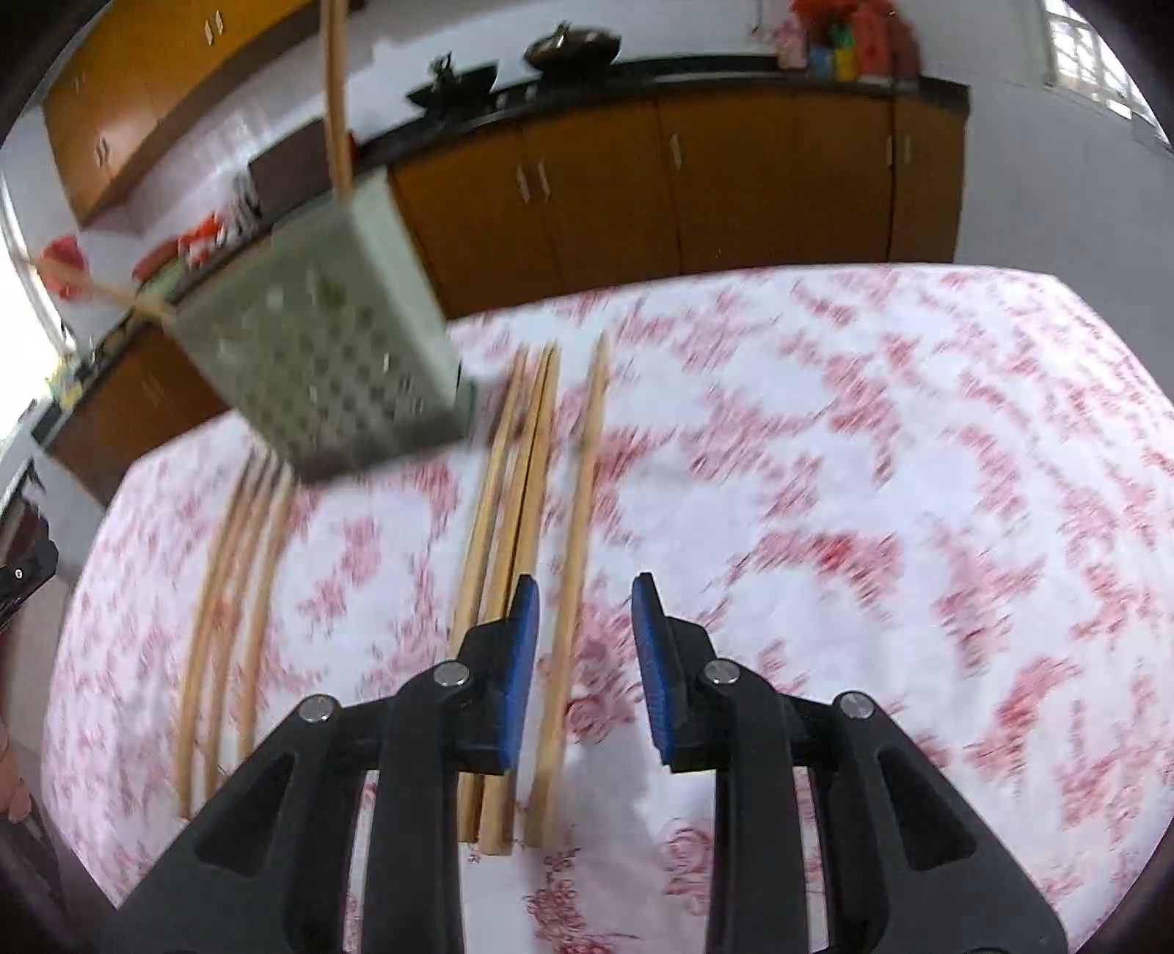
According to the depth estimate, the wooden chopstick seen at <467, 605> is 17 centimetres from the camera.
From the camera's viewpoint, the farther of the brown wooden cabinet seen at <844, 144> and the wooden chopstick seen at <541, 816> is the brown wooden cabinet.
